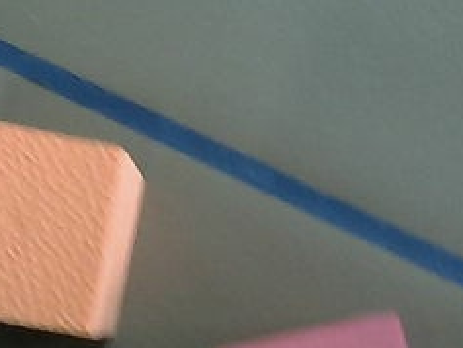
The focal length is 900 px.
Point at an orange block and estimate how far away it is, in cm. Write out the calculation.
Location: (28, 221)
Edge pixels: (9, 321), (46, 131)
Size in pixels = √((46 - 9)² + (321 - 131)²) = 194 px
Actual size ≈ 6.1 cm
Depth = focal length · actual size / size in pixels = 900 · 6.1 / 194 = 28.3 cm
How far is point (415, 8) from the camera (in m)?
0.348
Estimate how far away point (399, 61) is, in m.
0.347
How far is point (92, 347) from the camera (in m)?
0.344
